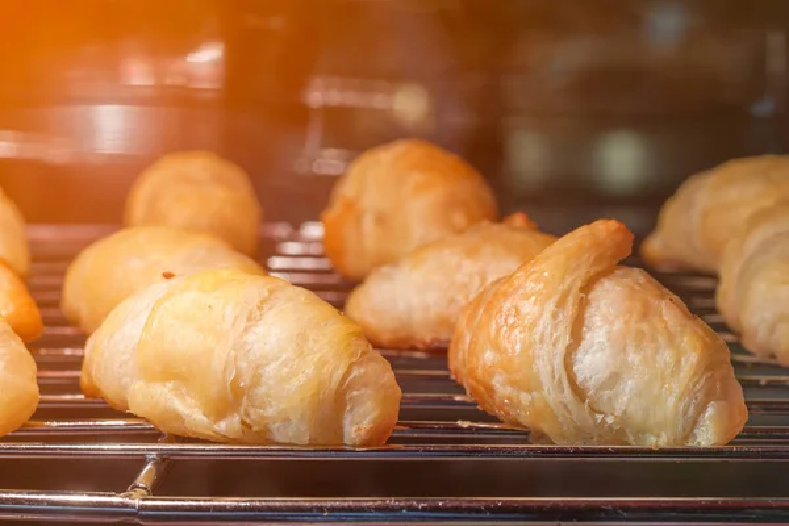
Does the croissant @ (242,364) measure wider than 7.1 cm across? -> Nope
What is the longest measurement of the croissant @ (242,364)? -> Roughly 9.0 cm
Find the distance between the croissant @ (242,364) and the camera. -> Roughly 40.3 cm
